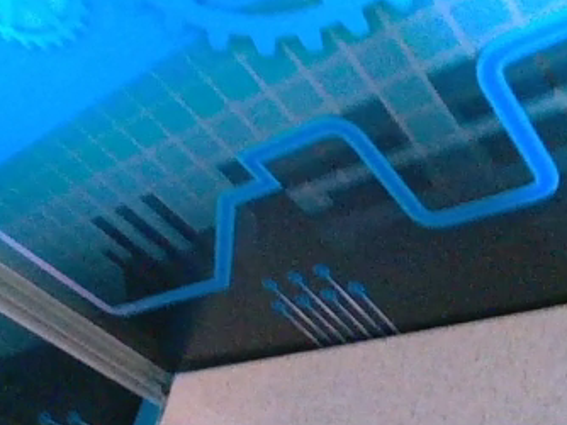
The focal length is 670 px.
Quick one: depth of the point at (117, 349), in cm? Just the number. 95.3
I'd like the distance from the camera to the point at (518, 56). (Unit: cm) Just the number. 45.6
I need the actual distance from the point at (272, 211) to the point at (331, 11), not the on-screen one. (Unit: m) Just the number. 0.228
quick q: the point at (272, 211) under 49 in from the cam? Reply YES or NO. YES.
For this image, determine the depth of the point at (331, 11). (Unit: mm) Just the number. 465
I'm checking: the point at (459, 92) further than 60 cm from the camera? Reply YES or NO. NO.
